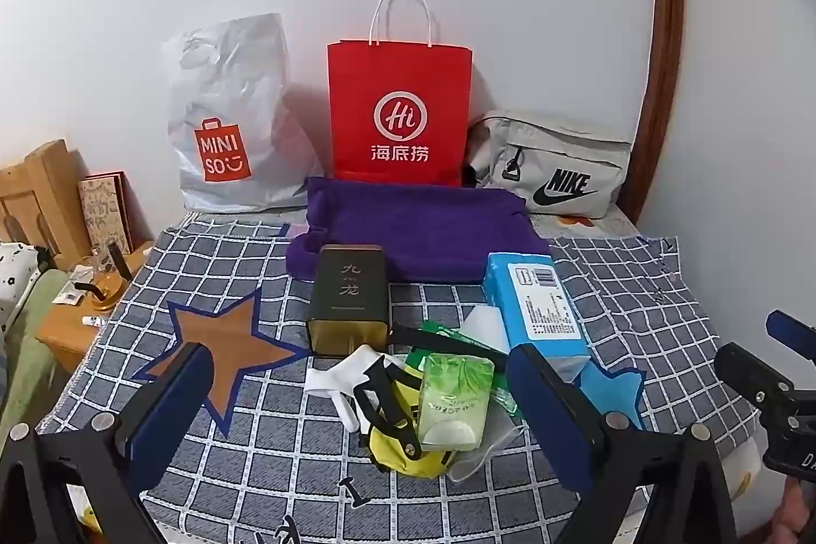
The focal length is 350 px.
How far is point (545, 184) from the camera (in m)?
0.558
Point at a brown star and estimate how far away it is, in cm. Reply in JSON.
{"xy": [225, 352], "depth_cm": 35.6}
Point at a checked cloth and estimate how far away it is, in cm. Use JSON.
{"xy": [264, 454], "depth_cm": 26.6}
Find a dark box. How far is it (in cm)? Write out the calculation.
Location: (350, 301)
Edge pixels: (310, 301), (388, 301)
Size in pixels = 388 − 310 = 78 px
Real size ≈ 7.8 cm
Distance from the camera = focal length × real size ÷ size in pixels = 350 × 7.8 ÷ 78 = 35.0 cm
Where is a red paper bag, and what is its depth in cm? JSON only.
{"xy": [401, 113], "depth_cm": 53.1}
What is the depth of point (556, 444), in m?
0.071
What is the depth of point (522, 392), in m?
0.094
